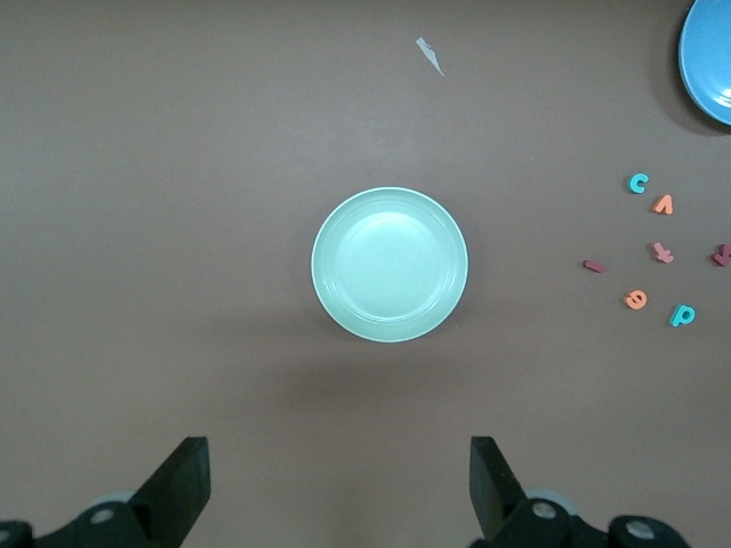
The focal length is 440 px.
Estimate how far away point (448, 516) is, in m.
0.637
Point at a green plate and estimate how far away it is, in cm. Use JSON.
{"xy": [390, 251], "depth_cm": 57.7}
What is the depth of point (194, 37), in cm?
54.1
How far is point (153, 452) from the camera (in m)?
0.616
